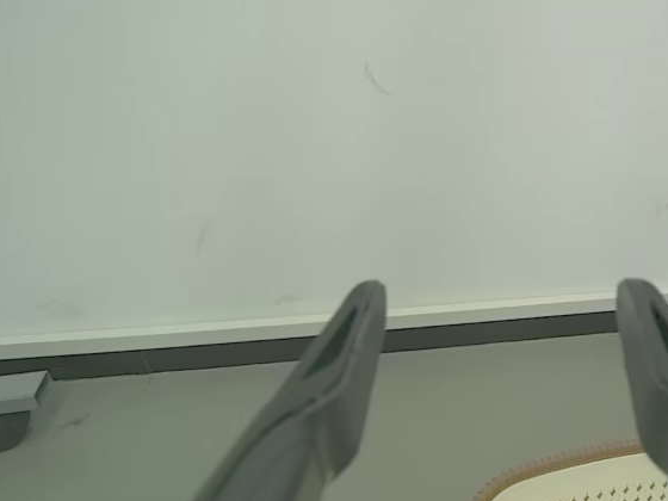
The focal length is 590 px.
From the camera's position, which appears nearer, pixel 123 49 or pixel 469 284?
pixel 123 49

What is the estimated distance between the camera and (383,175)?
2.104ft

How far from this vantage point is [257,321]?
29.84 inches

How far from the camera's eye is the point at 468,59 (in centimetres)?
56.6

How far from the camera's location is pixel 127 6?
55.2 centimetres

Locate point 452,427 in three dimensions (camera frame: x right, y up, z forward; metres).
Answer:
(0.134, -0.206, 0.671)

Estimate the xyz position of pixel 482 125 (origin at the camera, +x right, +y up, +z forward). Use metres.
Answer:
(0.153, 0.132, 0.605)

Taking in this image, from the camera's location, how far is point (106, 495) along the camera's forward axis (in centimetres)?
66.0

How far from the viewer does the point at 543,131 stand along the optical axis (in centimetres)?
60.8

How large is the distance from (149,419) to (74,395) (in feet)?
0.343

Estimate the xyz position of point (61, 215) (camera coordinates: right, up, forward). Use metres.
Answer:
(-0.262, 0.035, 0.663)

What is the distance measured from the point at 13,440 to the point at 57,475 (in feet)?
0.197

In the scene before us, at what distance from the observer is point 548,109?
1.941 feet

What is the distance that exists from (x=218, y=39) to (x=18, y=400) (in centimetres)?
40.4

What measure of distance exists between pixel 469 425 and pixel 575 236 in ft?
0.859

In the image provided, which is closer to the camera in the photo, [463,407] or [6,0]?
[6,0]

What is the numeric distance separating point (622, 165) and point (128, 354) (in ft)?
2.037

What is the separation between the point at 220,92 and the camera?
1.942 feet

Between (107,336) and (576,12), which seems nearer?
(576,12)

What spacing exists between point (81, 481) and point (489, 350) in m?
0.473

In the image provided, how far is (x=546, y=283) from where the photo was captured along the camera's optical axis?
731 millimetres
